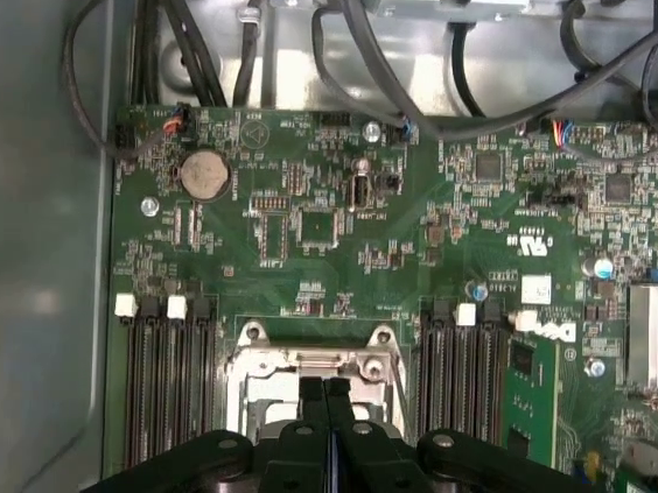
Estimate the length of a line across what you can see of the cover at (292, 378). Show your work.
Actual size ~ 7.6 cm
Opposite edges: (225, 380), (405, 376)
Size in the image = sqrt((405 - 225)**2 + (380 - 376)**2) = 180 px
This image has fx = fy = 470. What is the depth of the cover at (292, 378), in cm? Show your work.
Distance = focal length * actual size / size in the image = 470 * 7.6 / 180 = 19.8 cm
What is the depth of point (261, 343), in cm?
19.7
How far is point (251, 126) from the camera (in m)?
0.20
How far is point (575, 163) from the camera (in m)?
0.20
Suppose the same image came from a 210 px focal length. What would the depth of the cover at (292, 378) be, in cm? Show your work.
Distance = focal length * actual size / size in the image = 210 * 7.6 / 180 = 8.9 cm
